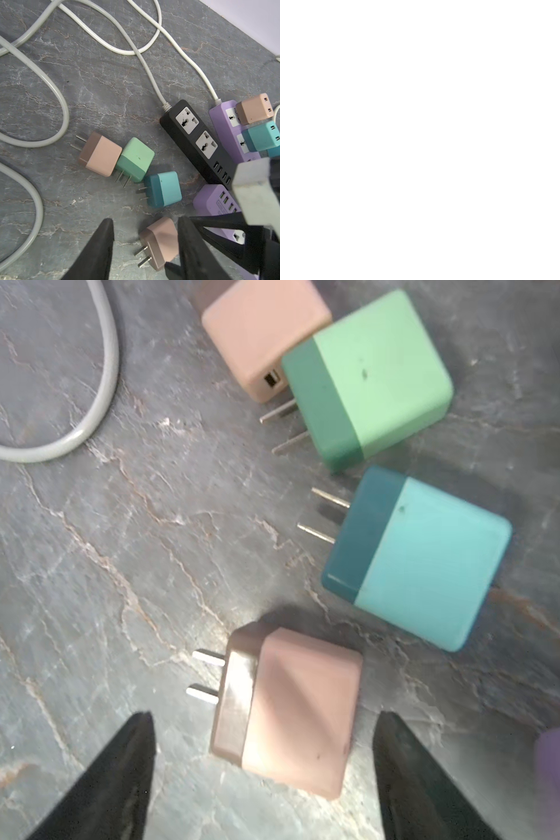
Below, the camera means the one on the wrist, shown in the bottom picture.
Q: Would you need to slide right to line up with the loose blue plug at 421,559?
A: Yes
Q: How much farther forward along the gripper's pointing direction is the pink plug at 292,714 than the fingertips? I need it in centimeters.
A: 2
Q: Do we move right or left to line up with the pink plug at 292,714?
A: right
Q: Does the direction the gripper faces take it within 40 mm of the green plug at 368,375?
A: No
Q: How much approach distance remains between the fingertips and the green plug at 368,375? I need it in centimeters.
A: 7
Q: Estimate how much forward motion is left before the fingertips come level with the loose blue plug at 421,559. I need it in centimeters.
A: 4
